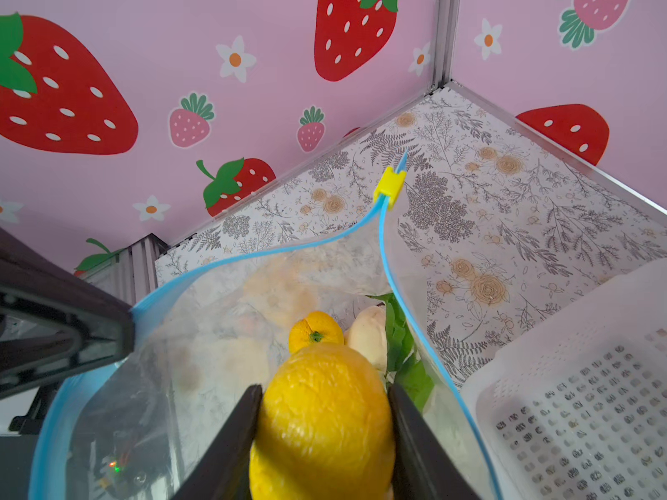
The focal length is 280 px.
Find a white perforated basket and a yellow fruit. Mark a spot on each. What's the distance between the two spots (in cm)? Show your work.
White perforated basket: at (601, 400), depth ~ 30.2 cm
Yellow fruit: at (323, 446), depth ~ 7.0 cm
Offset across the image ~ 31.8 cm
Depth offset = 30.2 - 7.0 = 23.2 cm
Distance = sqrt(offset across the image**2 + depth offset**2) = sqrt(31.8**2 + 23.2**2) = 39.4 cm
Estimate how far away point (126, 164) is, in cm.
48.5
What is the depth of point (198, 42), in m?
0.42
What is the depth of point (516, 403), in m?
0.32
